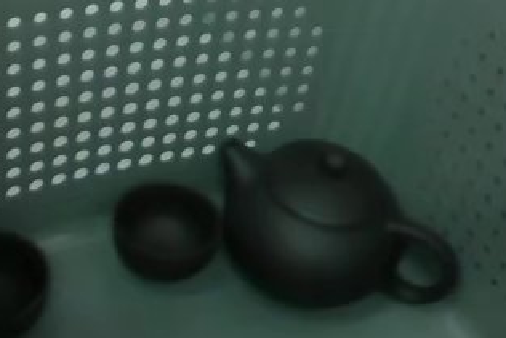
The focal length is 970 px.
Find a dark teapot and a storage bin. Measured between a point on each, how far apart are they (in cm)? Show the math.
Dark teapot: at (319, 234), depth: about 41.3 cm
Storage bin: at (453, 13), depth: about 38.8 cm
Offset across the image: about 10.4 cm
Depth offset = 41.3 - 38.8 = 2.5 cm
Straight-line distance = sqrt(offset across the image^2 + depth offset^2) = sqrt(10.4^2 + 2.5^2) = 10.7 cm
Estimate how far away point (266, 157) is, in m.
0.437
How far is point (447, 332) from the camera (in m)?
0.427
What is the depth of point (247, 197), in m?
0.426
